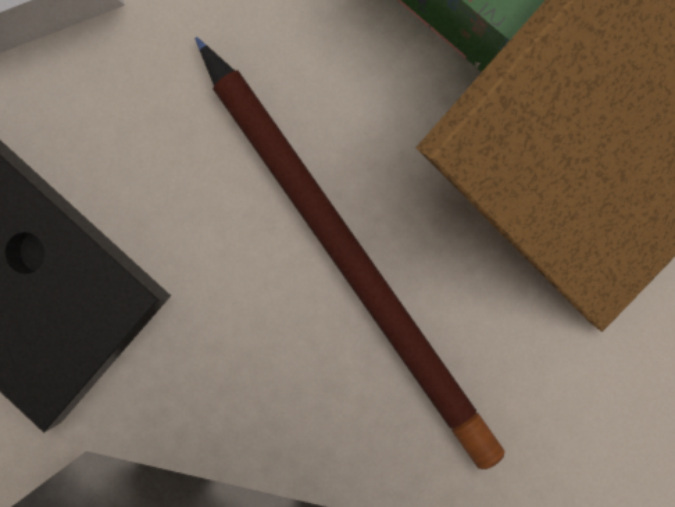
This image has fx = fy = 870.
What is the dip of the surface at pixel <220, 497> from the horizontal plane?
90 degrees.
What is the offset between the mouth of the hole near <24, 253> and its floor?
1 centimeter.
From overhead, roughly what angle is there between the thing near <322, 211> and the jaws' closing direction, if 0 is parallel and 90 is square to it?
55 degrees.
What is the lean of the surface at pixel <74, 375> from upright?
90 degrees.
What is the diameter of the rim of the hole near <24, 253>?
1 centimeter.
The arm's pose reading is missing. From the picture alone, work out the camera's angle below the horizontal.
86 degrees.
